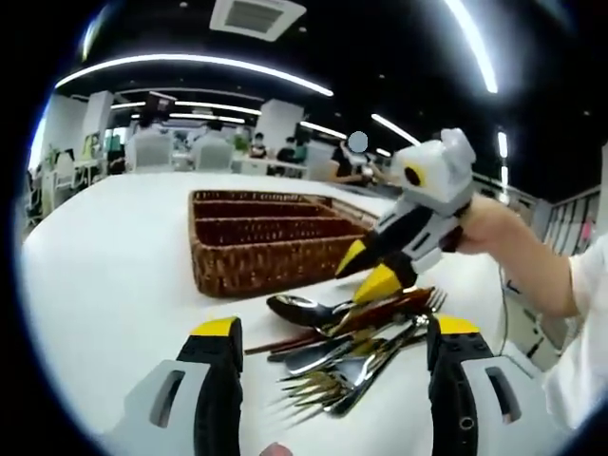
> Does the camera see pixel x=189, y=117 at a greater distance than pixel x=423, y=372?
Yes.
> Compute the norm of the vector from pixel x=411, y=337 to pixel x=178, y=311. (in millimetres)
228mm.
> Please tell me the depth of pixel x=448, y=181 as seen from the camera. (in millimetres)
150mm.
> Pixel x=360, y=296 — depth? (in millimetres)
186mm.
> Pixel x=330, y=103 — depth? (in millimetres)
3400mm.
